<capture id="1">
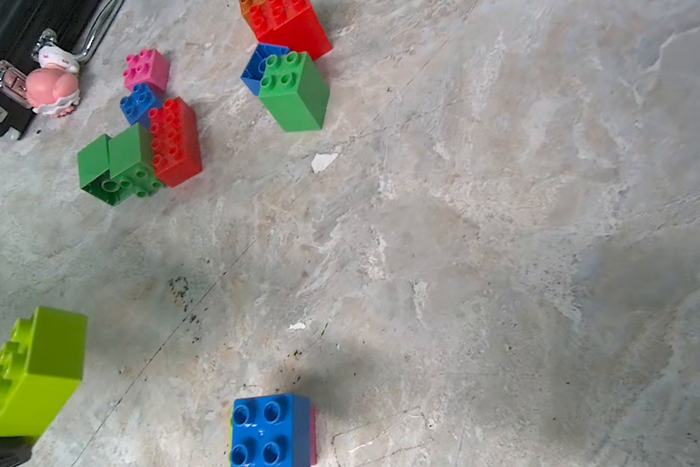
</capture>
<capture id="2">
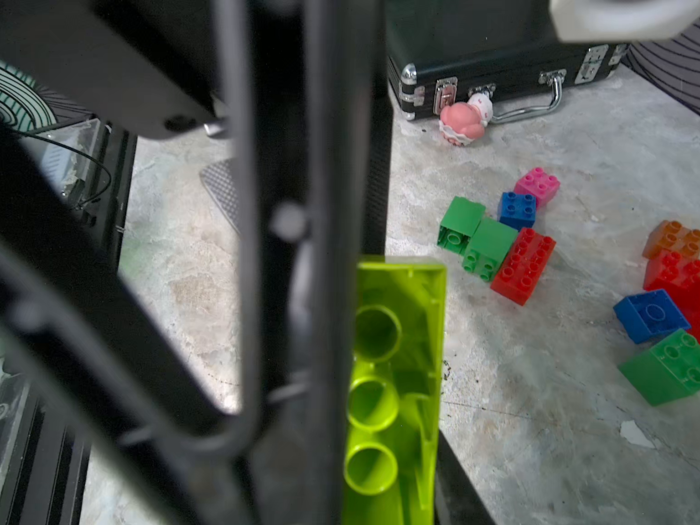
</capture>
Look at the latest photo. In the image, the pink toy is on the right.
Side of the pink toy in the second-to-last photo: left.
